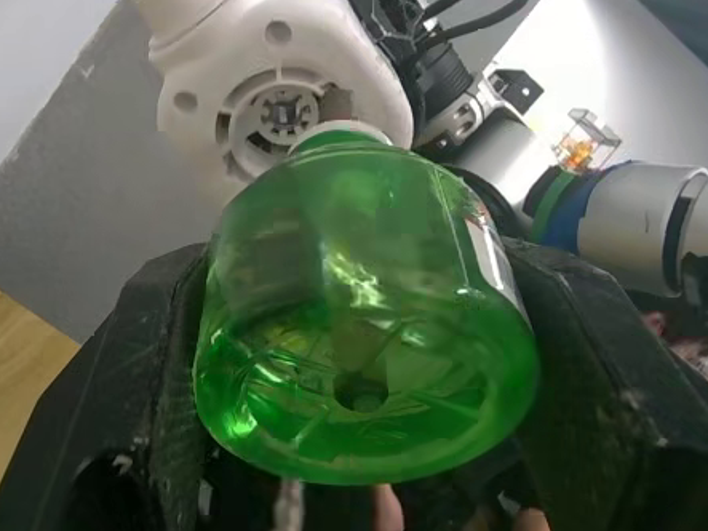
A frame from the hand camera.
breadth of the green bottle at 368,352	1.5 in
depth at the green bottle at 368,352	2.9 in
